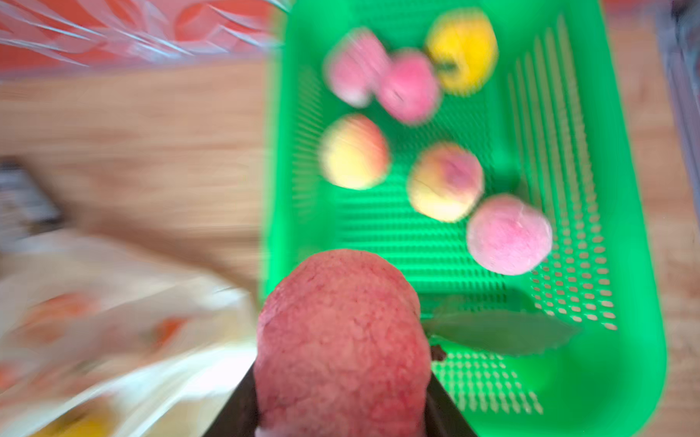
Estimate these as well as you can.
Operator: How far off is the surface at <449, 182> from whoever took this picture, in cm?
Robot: 23.3 cm
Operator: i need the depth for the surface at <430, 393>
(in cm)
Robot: 6.7 cm
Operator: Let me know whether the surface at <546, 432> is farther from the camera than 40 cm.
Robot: No
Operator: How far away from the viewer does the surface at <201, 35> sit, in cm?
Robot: 35.4 cm
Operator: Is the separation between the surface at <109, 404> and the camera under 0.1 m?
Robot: No
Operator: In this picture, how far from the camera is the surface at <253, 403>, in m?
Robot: 0.064 m
